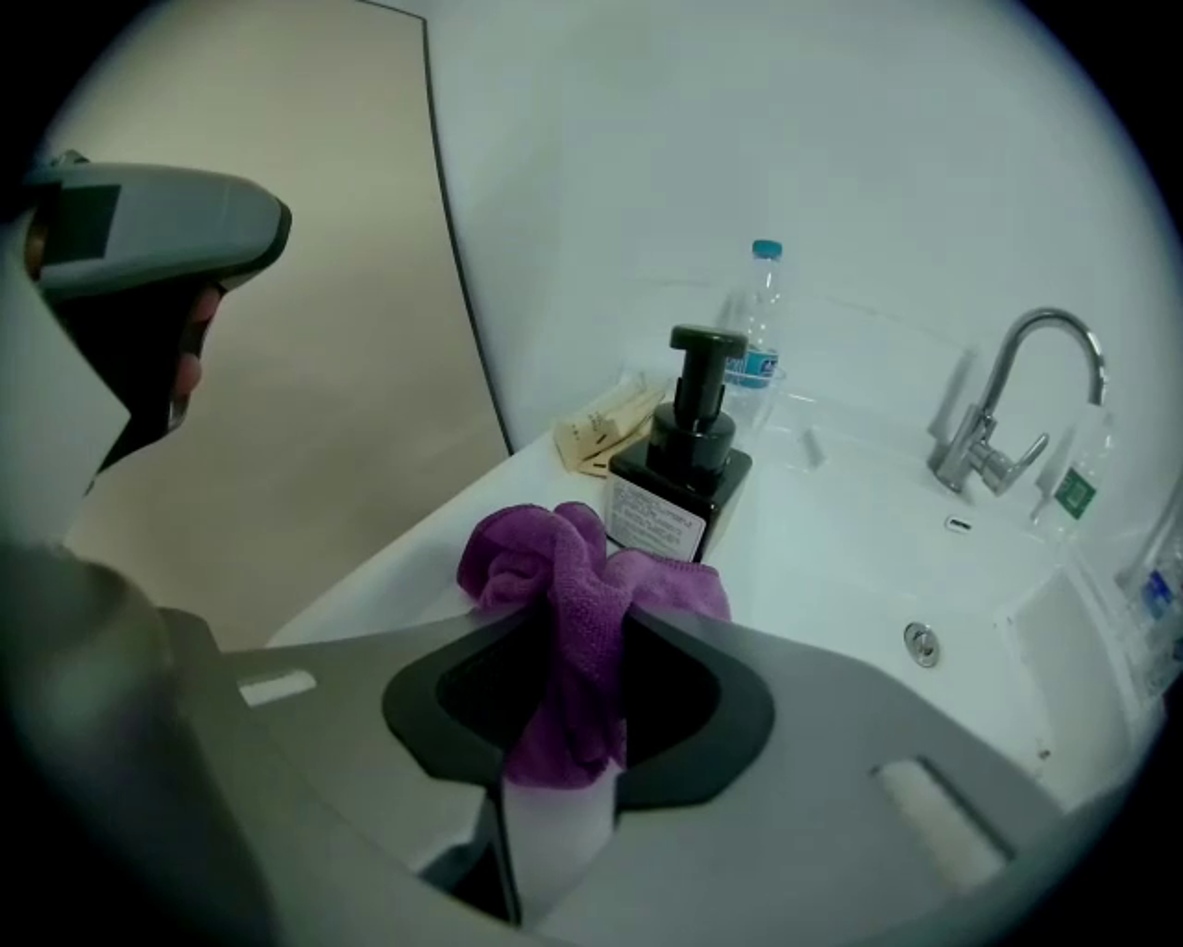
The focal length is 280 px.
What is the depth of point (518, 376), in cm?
54.9
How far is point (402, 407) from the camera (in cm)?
44.8
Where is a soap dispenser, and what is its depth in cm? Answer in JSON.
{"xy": [675, 485], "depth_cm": 14.2}
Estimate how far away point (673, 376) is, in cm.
39.0
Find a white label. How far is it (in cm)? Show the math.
Position in the image: (642, 520)
Opposite edges: (608, 504), (695, 548)
Apparent span = sqrt((695 - 608)**2 + (548 - 504)**2) = 97 px
Real span ~ 5.8 cm
Distance from the camera = focal length * real span / apparent span = 280 * 5.8 / 97 = 16.7 cm
